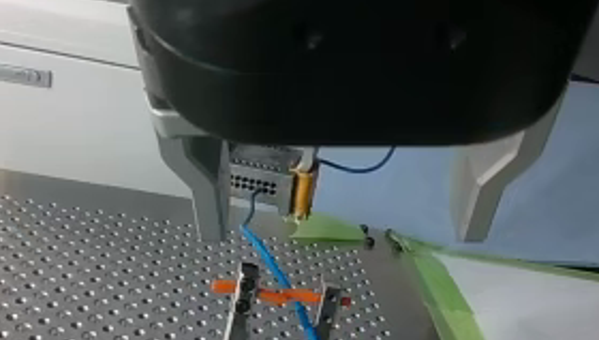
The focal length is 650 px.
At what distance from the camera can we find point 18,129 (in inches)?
42.83

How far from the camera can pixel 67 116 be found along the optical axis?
109.2cm

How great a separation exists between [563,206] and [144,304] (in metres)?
0.567

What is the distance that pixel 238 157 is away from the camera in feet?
1.157

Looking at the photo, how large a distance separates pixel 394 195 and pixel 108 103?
54.6 centimetres

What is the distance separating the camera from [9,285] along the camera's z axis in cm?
44.6

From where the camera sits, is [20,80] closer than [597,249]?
No

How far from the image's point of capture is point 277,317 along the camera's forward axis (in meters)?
0.479

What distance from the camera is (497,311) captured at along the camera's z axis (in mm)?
574

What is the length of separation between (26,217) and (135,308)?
0.527 ft

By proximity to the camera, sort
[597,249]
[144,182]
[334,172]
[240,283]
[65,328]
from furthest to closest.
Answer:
1. [144,182]
2. [334,172]
3. [597,249]
4. [65,328]
5. [240,283]

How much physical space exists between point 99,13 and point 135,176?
0.280m

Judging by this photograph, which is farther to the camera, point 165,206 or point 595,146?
point 595,146

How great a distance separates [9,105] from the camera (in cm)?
107.3

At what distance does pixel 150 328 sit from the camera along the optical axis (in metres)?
0.432

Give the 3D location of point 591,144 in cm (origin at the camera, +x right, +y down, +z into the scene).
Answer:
(42.1, -3.7, 94.7)

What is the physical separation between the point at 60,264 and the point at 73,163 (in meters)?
0.672

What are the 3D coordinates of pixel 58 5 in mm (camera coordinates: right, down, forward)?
(-384, -263, 1049)

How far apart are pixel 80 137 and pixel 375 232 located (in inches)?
24.89

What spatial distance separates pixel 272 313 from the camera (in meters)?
0.484

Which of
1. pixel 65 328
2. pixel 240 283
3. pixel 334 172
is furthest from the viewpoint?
pixel 334 172

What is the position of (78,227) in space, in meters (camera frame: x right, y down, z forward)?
(-0.188, 0.049, 0.549)

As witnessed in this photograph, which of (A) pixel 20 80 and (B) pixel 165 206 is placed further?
(A) pixel 20 80
